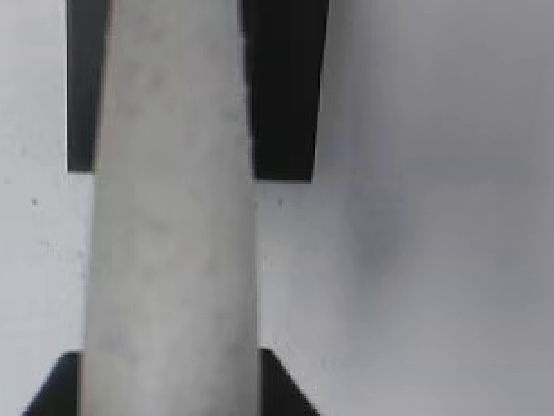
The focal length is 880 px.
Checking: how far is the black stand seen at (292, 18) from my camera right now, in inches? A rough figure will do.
11 inches
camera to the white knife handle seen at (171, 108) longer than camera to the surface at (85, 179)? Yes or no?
no
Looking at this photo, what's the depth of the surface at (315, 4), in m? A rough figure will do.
0.27 meters
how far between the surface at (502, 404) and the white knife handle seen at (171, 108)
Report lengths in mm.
265 millimeters
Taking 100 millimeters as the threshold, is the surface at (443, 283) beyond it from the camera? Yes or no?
yes
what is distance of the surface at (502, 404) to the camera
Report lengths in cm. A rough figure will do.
33 centimeters
